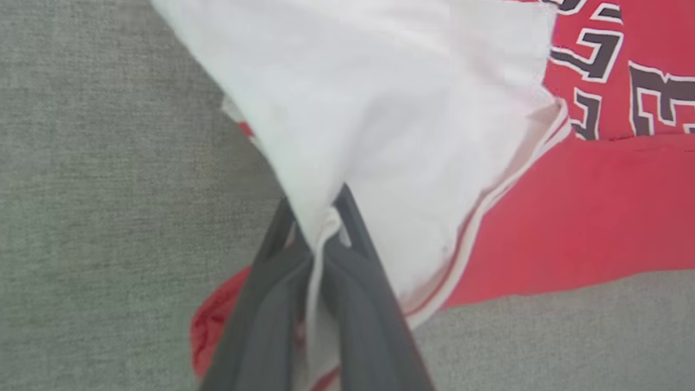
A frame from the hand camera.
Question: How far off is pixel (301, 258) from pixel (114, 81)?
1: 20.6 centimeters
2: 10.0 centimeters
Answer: 2

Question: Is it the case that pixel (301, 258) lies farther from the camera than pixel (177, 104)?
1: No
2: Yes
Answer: 1

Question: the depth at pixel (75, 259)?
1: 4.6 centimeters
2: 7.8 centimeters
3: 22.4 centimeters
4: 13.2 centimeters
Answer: 4

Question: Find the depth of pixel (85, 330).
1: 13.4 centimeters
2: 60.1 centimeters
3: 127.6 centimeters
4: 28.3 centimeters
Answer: 1

